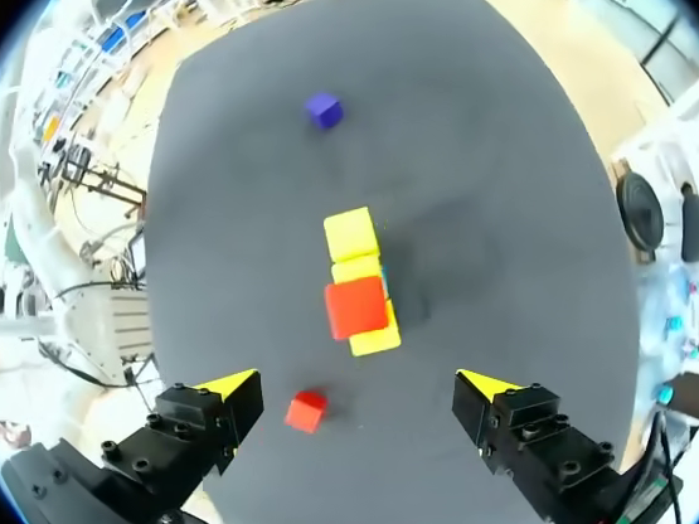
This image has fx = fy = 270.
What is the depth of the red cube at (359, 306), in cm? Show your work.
True size ≈ 3.2 cm
Edges: (327, 313), (385, 302)
Size in the image = √((385 − 327)² + (313 − 302)²) = 59 px
Distance = focal length × true size ÷ size in the image = 270 × 3.2 ÷ 59 = 14.6 cm
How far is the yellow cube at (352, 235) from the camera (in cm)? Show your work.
True size ≈ 3.0 cm
Edges: (328, 242), (373, 230)
Size in the image = √((373 − 328)² + (242 − 230)²) = 47 px
Distance = focal length × true size ÷ size in the image = 270 × 3.0 ÷ 47 = 17.2 cm
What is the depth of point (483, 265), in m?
0.25
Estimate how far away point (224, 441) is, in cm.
6.5
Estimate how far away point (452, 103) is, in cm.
25.8
